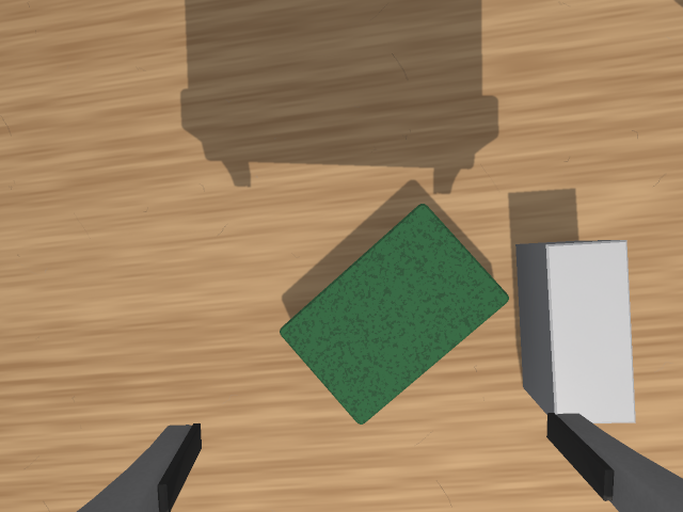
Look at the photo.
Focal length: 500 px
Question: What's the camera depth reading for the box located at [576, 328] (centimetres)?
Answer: 19.6 cm

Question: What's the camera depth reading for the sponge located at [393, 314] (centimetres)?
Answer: 22.6 cm

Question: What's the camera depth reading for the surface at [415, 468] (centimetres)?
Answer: 25.6 cm

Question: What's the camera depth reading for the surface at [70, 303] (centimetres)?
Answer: 27.4 cm

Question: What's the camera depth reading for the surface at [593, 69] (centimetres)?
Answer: 24.2 cm

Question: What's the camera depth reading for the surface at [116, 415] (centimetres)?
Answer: 27.3 cm

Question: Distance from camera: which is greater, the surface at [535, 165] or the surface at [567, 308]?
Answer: the surface at [535, 165]

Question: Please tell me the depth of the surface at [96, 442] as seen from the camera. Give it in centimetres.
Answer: 27.5 cm

